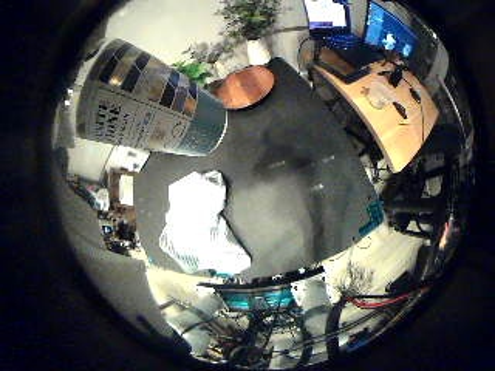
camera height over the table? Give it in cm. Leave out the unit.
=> 33.8
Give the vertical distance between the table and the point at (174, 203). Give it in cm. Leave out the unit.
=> 8.2
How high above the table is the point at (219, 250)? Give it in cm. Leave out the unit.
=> 4.7
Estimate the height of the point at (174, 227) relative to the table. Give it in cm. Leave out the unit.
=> 8.2
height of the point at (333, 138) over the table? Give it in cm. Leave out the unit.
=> 0.0
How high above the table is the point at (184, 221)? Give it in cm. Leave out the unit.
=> 7.6
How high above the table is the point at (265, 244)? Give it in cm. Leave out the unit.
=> 0.0
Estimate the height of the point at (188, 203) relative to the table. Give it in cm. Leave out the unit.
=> 7.9
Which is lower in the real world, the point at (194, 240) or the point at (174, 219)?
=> point at (194, 240)
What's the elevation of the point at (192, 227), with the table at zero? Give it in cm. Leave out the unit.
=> 7.0
